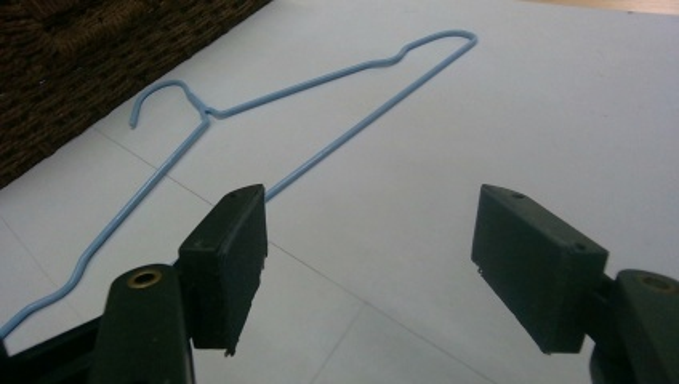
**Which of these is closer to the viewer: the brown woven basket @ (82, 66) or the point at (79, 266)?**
The point at (79, 266) is nearer.

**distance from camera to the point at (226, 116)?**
I'd estimate 27.6 cm.

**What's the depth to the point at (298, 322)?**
I'd say 16.6 cm.

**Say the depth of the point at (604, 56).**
Approximately 24.0 cm.

